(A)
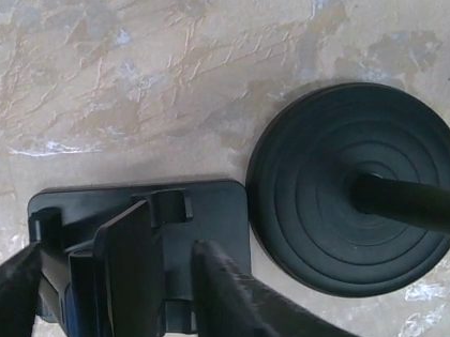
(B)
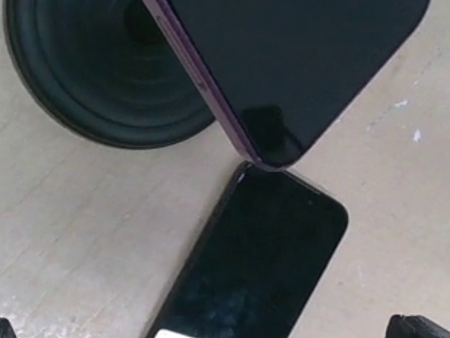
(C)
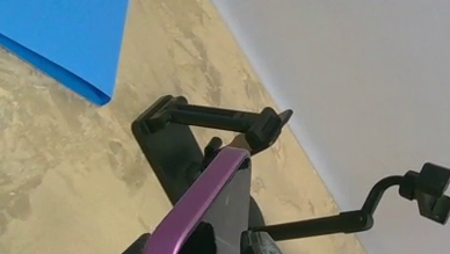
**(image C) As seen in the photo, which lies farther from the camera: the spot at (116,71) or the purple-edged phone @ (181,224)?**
My answer is the spot at (116,71).

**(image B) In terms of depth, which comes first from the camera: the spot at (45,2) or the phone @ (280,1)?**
That's the phone @ (280,1).

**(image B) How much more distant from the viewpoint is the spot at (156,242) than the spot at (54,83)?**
The gap is 1.6 inches.

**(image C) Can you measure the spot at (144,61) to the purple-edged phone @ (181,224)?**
That's roughly 15.0 inches.

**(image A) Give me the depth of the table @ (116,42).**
Approximately 9.3 inches.

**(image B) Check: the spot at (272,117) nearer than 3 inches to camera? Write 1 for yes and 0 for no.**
0

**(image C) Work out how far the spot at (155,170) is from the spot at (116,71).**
roughly 3.8 inches

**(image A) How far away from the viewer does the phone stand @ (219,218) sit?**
9.5 inches or so.

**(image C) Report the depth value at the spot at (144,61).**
Around 18.8 inches.

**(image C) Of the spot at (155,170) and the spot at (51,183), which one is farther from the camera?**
The spot at (155,170) is the more distant one.

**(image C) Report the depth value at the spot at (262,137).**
Around 16.0 inches.

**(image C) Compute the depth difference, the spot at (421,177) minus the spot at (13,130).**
Estimated 3.2 inches.

